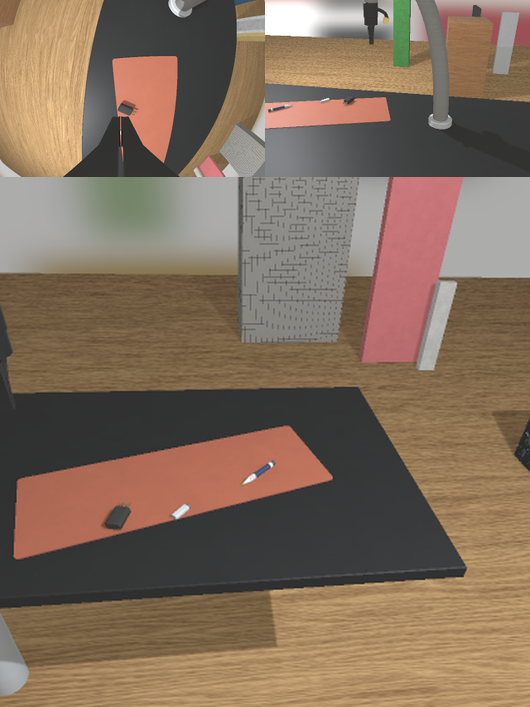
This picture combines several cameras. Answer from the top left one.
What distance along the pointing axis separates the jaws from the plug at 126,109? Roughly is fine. 24 cm
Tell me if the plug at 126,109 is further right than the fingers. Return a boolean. true
